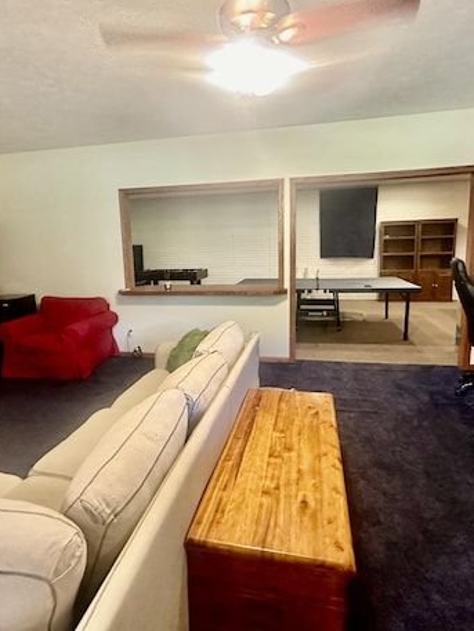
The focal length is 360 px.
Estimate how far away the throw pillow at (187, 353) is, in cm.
234.6
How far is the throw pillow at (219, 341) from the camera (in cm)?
198.4
